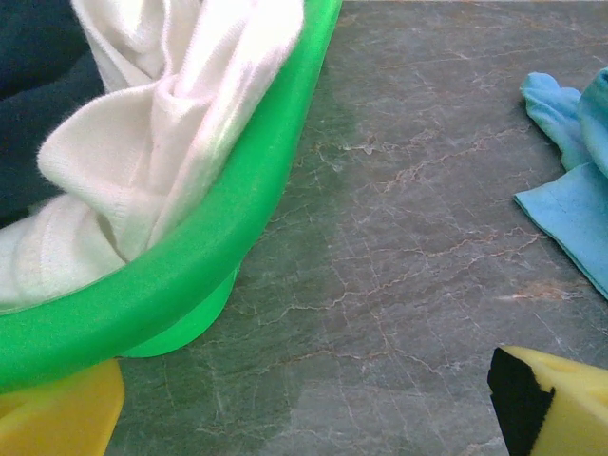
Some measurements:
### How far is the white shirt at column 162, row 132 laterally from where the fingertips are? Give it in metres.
0.031 m left

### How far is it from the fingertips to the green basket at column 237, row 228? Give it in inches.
1.6 in

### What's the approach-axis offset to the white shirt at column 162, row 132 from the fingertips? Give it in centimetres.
1.3 cm

